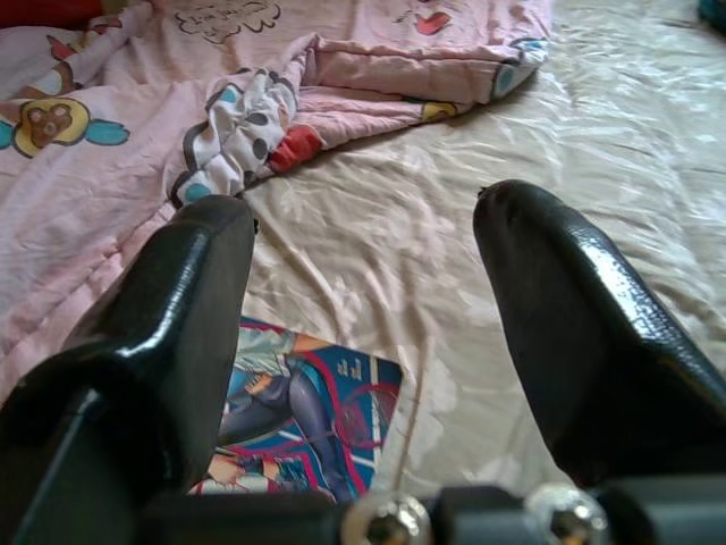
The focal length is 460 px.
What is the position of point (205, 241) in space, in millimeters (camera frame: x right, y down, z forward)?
(-23, -4, 69)

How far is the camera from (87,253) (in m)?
0.384

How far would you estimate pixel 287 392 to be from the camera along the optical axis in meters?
0.338

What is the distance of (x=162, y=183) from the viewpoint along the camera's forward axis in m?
0.430

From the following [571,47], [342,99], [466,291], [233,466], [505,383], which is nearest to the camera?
[233,466]

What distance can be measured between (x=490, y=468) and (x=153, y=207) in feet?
1.189

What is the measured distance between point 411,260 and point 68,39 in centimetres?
57.9

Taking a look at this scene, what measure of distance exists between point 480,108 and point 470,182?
0.526ft

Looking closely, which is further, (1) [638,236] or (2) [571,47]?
(2) [571,47]

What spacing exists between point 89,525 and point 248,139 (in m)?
0.459

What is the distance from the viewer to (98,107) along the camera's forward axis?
451mm

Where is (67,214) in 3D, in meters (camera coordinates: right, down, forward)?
(-0.245, -0.046, 0.381)

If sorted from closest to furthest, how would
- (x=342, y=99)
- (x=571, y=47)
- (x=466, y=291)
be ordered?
(x=466, y=291) → (x=342, y=99) → (x=571, y=47)

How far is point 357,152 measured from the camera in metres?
0.542

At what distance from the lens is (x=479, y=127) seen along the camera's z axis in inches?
23.56

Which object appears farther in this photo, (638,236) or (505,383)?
(638,236)

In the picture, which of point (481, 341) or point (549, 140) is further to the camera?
point (549, 140)

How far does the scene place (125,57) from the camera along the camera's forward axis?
23.44 inches

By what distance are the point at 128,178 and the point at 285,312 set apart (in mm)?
192

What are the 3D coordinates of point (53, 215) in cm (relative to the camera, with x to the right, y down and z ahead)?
(-25.3, -4.5, 37.5)

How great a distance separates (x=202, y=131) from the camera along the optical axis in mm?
467

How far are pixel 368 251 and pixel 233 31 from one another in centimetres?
45.3

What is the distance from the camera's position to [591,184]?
21.32 inches
